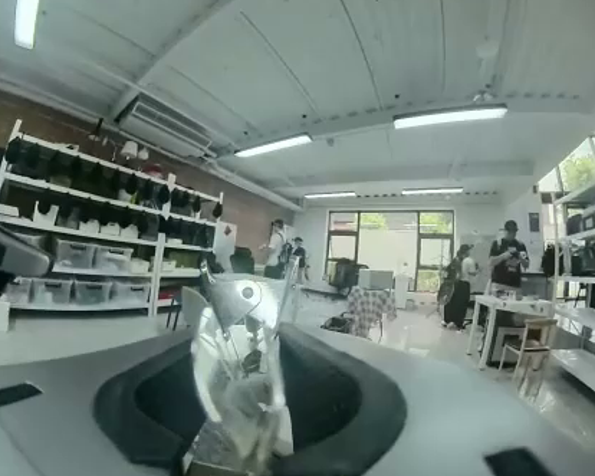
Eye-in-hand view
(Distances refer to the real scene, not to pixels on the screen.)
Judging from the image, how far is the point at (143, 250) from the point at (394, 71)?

3.64 m

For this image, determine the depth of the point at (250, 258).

3.66 m

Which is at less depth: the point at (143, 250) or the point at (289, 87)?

the point at (289, 87)

